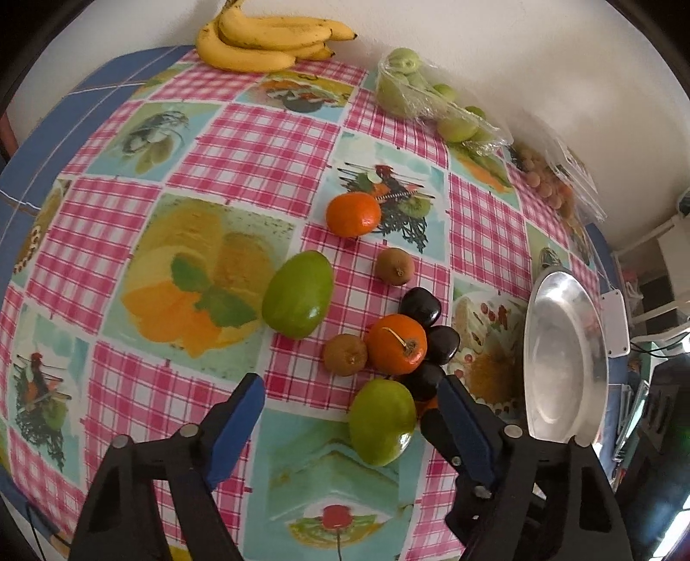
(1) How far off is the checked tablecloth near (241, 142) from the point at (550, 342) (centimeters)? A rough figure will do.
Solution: They're about 38 centimeters apart.
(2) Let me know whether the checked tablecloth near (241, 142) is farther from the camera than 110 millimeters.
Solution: yep
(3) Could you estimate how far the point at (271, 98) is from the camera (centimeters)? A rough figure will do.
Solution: Looks like 21 centimeters.
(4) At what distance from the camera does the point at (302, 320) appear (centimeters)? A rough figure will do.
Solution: Estimated at 14 centimeters.
